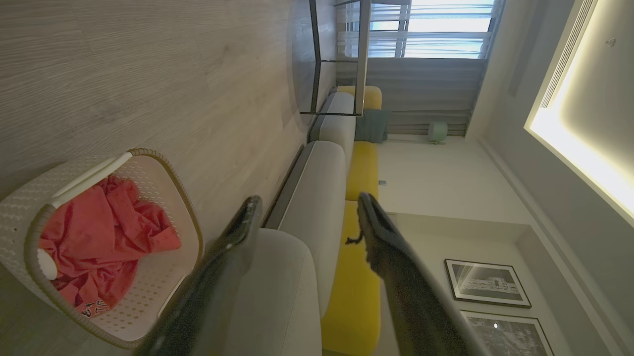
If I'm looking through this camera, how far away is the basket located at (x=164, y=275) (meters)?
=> Approximately 0.494 meters.
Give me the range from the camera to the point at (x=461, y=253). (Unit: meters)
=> Its depth is about 2.480 meters.
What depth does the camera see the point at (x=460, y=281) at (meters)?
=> Close to 2.228 meters.
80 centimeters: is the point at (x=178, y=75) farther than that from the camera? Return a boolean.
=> false
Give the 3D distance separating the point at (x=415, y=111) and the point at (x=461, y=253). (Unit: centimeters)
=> approx 242.2 centimeters
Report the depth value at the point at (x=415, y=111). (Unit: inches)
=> The depth is 158.5 inches.
